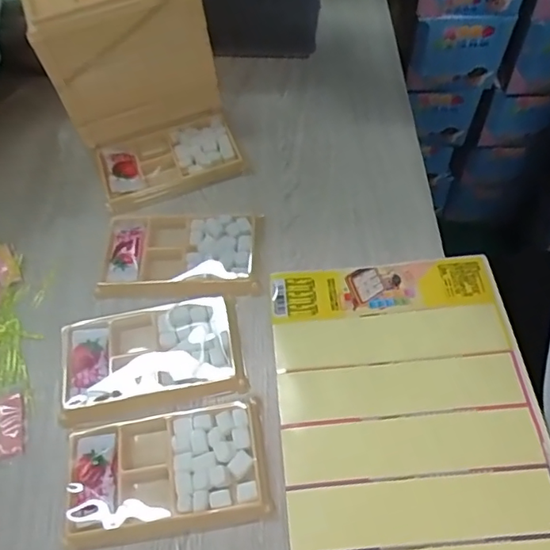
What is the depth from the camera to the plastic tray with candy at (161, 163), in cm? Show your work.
Opposite edges: (102, 182), (235, 141)
Physical size across the view ~ 12.9 cm
Size in pixels = sqrt((235 - 102)**2 + (182 - 141)**2) = 139 px
Focal length ~ 530 px
Depth = focal length * physical size / size in pixels = 530 * 12.9 / 139 = 49.2 cm
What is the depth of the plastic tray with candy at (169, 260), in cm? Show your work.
Opposite edges: (106, 254), (253, 254)
Physical size across the view ~ 12.2 cm
Size in pixels = 253 - 106 = 147 px
Depth = focal length * physical size / size in pixels = 530 * 12.2 / 147 = 44.0 cm
